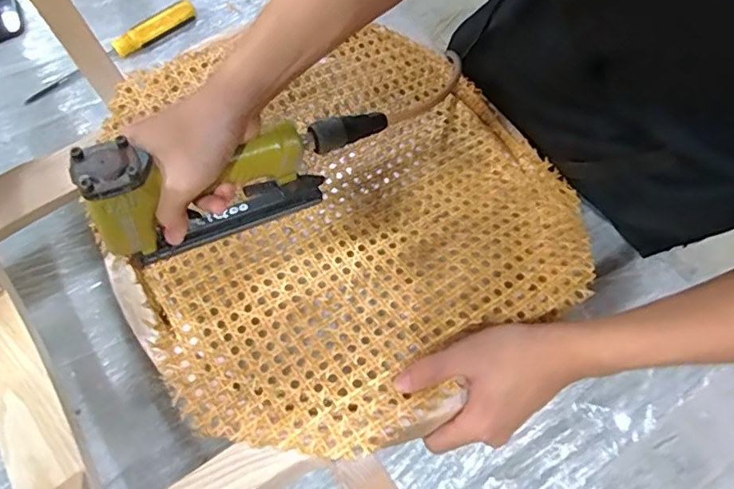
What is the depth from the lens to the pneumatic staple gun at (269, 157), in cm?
45.7
